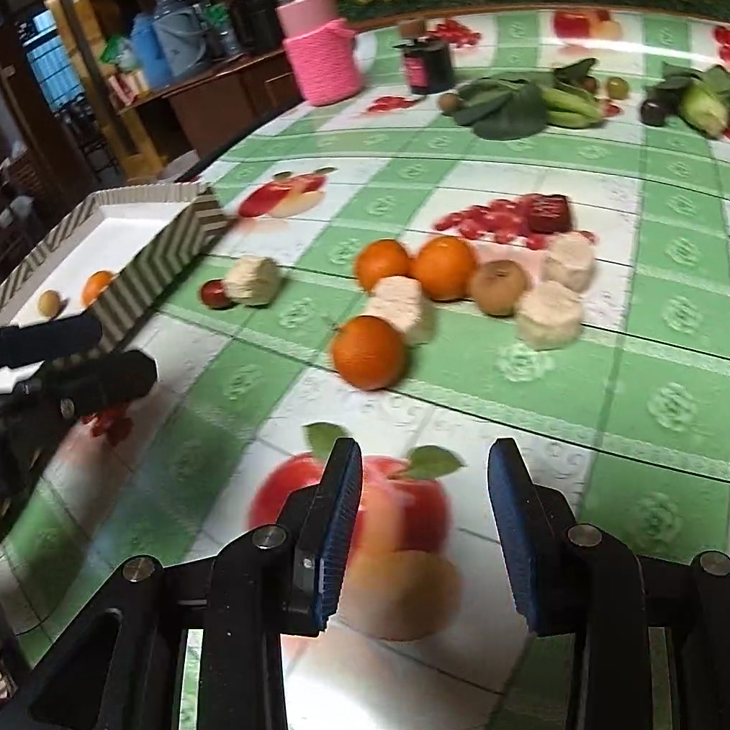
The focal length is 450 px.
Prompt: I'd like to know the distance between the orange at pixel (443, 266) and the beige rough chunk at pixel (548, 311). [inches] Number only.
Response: 2.1

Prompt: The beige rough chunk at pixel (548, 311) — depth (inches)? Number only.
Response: 7.2

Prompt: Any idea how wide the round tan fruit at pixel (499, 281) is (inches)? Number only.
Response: 0.9

